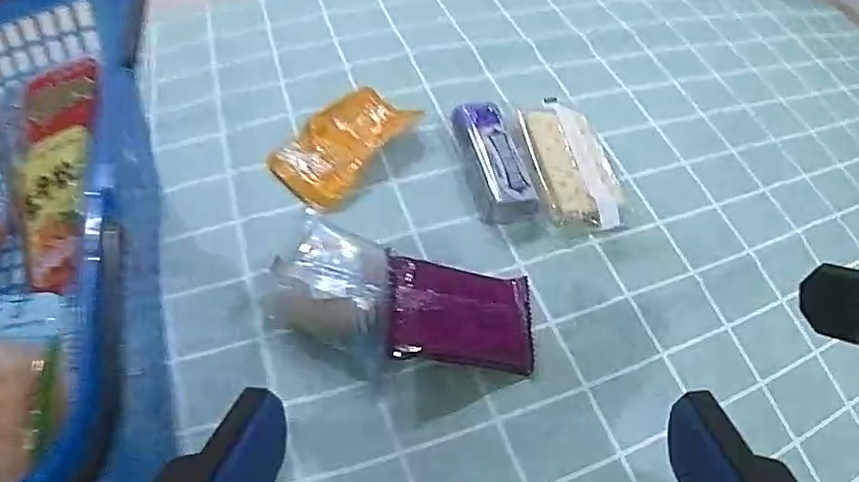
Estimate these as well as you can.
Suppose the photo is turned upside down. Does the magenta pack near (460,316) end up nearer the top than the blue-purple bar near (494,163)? Yes
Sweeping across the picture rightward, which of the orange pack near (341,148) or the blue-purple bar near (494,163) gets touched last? The blue-purple bar
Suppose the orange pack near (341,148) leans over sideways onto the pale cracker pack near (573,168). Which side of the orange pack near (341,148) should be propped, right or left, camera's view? Right
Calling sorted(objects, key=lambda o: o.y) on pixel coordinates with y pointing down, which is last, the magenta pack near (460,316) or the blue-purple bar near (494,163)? The magenta pack
